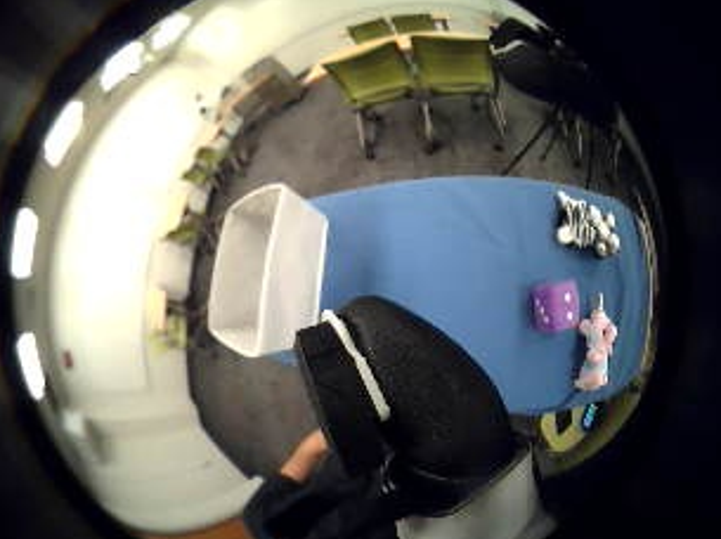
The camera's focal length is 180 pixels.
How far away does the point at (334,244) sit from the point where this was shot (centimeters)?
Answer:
45.0 cm
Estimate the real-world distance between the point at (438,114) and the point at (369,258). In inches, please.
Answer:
59.0 in
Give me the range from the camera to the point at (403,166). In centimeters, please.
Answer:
114.3 cm
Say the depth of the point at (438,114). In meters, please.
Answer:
1.119 m
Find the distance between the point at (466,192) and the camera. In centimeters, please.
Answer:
37.5 cm
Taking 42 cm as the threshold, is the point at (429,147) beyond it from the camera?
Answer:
yes
